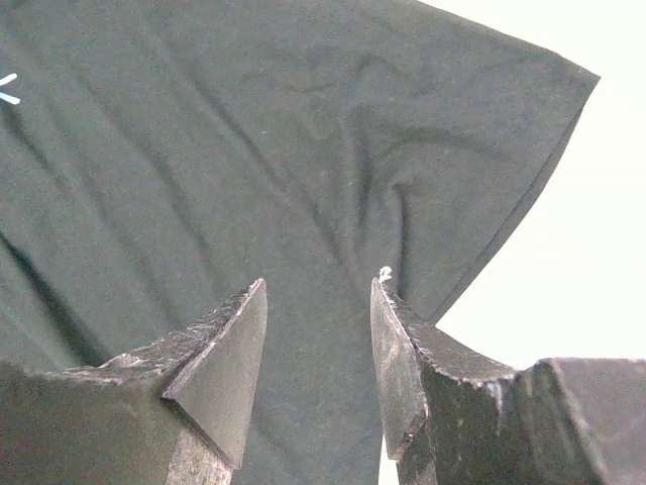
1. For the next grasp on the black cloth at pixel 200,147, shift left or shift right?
Left.
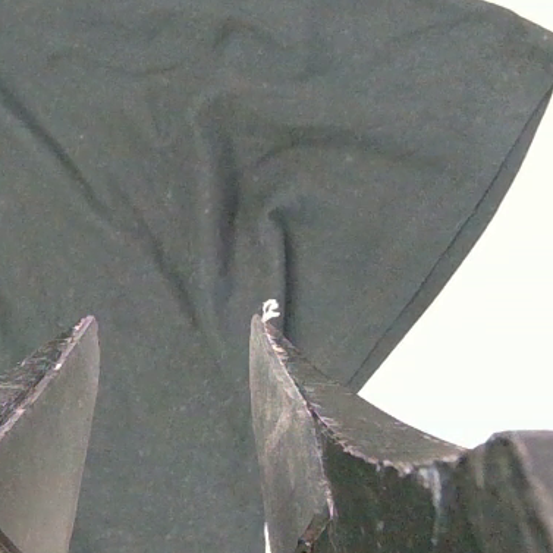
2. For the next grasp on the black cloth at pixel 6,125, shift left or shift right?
Left.
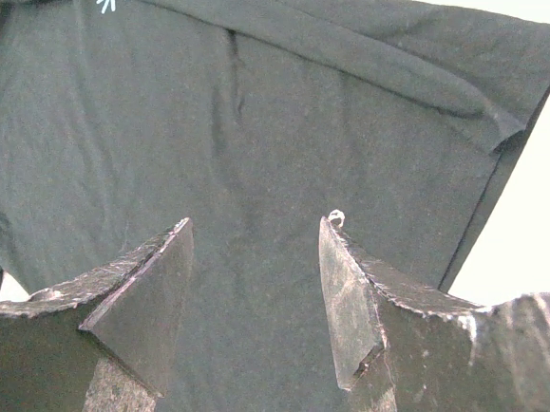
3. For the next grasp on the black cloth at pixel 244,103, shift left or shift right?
Left.
